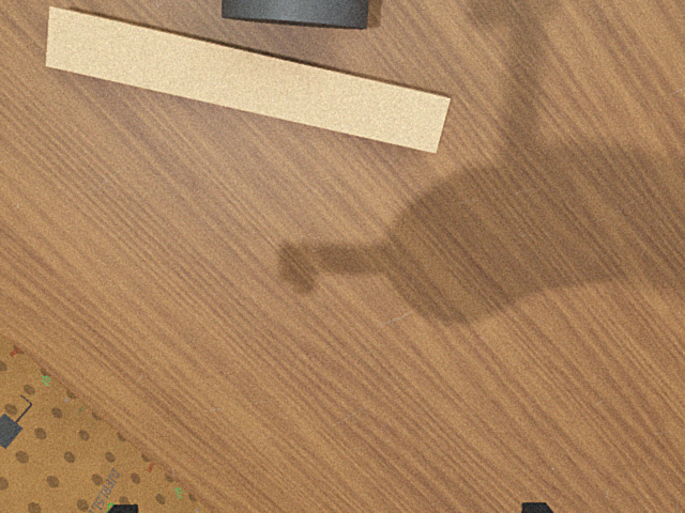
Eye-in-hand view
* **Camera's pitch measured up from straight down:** 19 deg
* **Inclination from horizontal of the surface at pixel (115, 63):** 0 deg
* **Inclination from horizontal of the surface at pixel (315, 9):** 17 deg
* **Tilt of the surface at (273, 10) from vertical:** 78 deg
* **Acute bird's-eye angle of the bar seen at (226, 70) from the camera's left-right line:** 12 deg
